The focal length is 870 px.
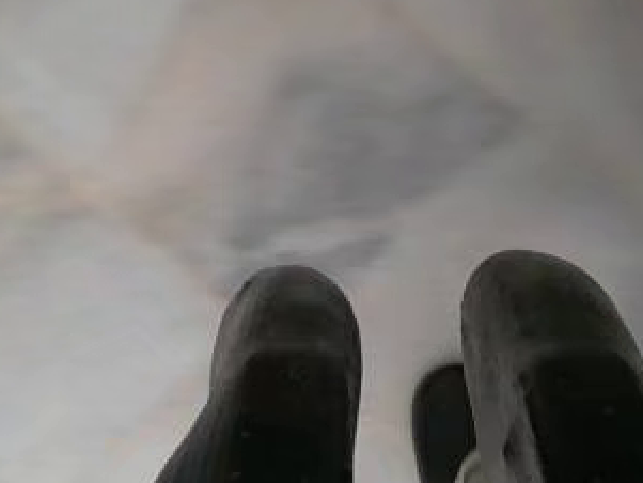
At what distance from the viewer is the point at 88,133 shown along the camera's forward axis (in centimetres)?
68.9

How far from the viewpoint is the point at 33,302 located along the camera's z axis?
0.69 metres

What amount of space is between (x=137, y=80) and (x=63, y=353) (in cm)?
22.0

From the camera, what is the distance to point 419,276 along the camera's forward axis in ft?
2.12

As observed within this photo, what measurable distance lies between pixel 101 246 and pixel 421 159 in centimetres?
25.5

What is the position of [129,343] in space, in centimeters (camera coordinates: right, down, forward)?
(-14.8, 7.8, 67.3)

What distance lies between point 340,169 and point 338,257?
0.215 ft

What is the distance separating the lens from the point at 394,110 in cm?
65.2

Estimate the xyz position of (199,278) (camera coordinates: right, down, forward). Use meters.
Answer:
(-0.093, 0.029, 0.668)

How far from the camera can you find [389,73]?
0.65 m

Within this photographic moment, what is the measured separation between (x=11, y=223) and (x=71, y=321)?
0.304 feet

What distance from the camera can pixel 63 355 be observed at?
680 mm

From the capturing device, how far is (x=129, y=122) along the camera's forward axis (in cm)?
68.2

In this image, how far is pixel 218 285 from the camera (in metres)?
0.67

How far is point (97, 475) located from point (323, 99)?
33.7 centimetres

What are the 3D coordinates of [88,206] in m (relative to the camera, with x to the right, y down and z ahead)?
(-0.180, -0.027, 0.683)

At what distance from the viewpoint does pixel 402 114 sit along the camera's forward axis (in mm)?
652

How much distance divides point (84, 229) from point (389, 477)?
0.30 m
